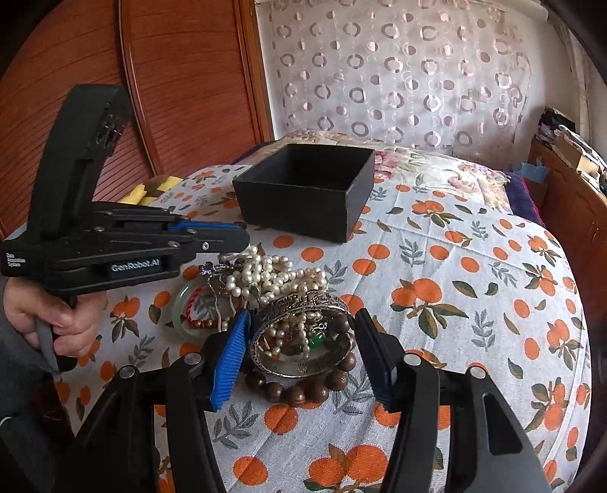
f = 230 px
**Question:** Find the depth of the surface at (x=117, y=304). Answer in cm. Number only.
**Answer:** 19.6

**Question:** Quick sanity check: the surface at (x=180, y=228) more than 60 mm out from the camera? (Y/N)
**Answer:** Y.

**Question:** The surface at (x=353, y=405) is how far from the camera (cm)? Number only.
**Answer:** 11.8

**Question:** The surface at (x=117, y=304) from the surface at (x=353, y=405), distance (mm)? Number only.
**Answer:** 253

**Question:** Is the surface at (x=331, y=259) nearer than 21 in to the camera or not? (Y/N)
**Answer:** Y.

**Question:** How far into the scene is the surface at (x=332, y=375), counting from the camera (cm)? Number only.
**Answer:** 12.7

